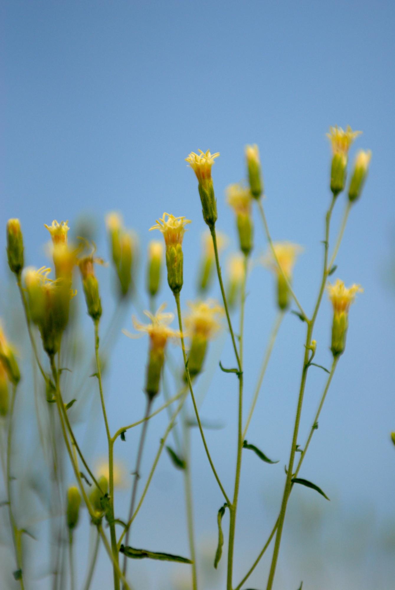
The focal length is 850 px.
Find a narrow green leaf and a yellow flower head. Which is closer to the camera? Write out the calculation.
Narrow green leaf: pixel (152, 555), depth ≈ 16.1 cm
Yellow flower head: pixel (157, 327), depth ≈ 18.9 cm
Depths: 16.1 < 18.9
Closer: narrow green leaf
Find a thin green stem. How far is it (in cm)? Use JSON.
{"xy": [193, 398], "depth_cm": 16.0}
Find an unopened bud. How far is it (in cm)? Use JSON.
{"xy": [14, 246], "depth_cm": 18.1}
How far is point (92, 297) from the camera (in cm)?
17.4
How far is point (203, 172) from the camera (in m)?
0.175
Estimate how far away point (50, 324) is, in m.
0.165
